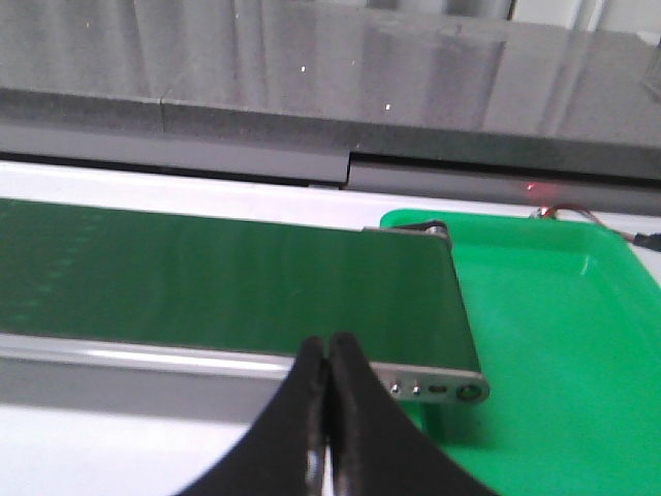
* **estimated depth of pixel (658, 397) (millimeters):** 406
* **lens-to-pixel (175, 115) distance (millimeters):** 583
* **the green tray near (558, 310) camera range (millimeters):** 489
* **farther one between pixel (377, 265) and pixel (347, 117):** pixel (347, 117)
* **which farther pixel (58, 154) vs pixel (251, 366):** pixel (58, 154)
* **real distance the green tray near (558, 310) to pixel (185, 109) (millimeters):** 446
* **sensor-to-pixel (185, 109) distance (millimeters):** 578
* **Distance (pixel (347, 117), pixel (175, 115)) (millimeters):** 197
